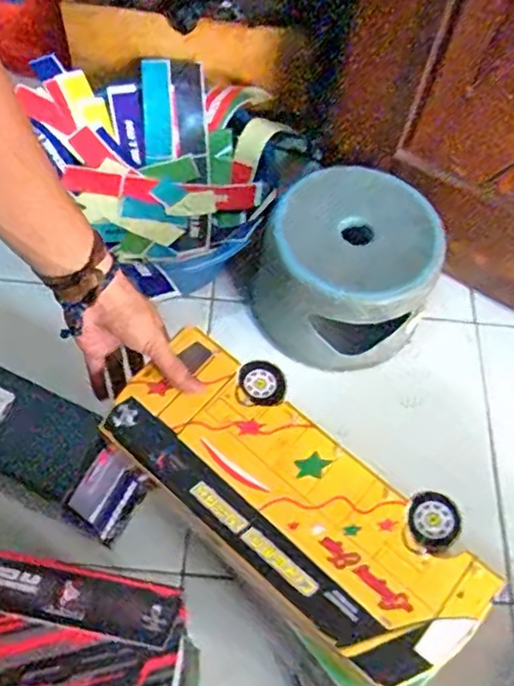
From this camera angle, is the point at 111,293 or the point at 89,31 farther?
the point at 89,31

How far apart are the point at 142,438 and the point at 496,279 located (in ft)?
2.085

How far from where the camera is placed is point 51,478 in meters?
0.646

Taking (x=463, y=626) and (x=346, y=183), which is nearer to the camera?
(x=463, y=626)

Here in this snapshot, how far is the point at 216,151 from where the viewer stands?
943 mm

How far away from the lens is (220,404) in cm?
57.4

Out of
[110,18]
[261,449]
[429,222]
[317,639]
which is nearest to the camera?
[317,639]

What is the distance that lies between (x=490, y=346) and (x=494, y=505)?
232 millimetres

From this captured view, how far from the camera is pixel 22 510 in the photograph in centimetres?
74.1

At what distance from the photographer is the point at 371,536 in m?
0.536

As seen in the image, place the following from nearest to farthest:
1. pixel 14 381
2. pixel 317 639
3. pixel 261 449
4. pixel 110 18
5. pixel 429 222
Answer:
pixel 317 639 < pixel 261 449 < pixel 14 381 < pixel 429 222 < pixel 110 18

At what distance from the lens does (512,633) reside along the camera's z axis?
0.749 metres

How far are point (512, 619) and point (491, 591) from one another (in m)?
0.283

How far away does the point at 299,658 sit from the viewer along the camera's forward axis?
2.307 ft

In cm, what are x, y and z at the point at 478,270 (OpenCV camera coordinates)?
(33.2, -10.8, 97.9)

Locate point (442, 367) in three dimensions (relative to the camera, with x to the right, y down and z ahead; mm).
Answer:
(262, 35, 916)

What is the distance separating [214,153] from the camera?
942 millimetres

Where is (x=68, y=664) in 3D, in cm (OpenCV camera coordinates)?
(-14.0, 23.8, 45.9)

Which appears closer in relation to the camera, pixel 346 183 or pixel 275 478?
pixel 275 478

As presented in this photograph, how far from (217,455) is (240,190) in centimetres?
48.6

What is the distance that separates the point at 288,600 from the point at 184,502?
0.118 metres

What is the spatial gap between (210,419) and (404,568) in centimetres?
20.6

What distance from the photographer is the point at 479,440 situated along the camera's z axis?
2.802 ft
